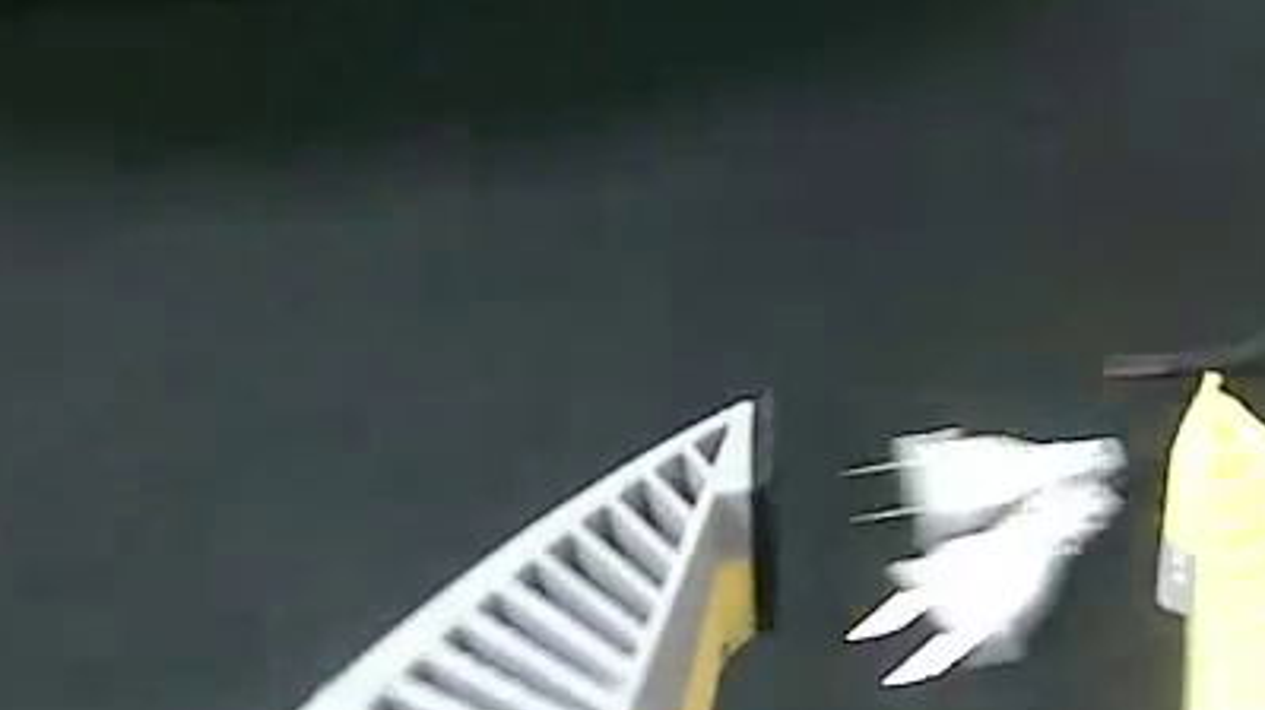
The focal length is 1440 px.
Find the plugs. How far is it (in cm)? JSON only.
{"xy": [987, 534], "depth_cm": 29.4}
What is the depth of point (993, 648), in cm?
28.6
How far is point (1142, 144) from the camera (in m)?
0.392
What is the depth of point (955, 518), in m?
0.300
